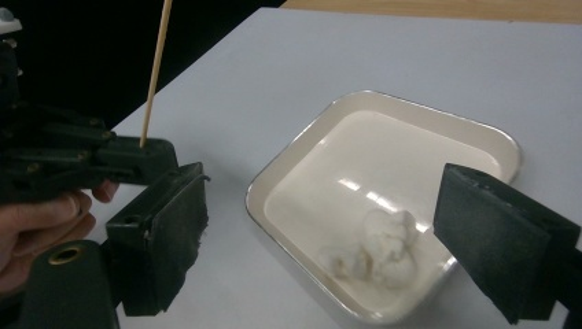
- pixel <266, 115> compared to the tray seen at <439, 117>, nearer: tray seen at <439, 117>
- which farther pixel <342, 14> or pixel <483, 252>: pixel <342, 14>
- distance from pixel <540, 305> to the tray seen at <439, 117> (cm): 17.8
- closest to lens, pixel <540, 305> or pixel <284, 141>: pixel <540, 305>
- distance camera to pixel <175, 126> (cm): 39.0
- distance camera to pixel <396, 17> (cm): 35.4
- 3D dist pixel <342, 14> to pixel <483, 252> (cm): 40.7
